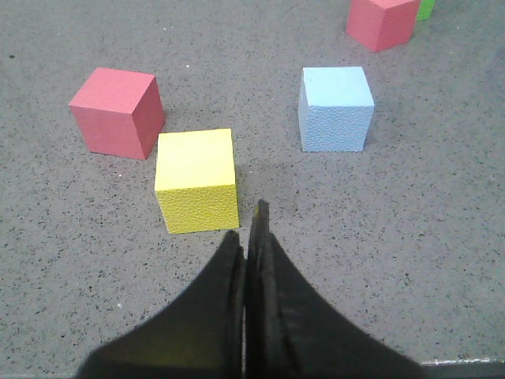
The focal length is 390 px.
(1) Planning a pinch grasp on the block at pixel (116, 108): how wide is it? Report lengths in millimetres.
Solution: ~92 millimetres
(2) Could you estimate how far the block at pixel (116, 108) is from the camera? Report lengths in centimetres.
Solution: ~34.1 centimetres
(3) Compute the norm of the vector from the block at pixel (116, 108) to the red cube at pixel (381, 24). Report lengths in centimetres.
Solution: ~33.2 centimetres
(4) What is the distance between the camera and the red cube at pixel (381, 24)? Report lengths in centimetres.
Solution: ~47.7 centimetres
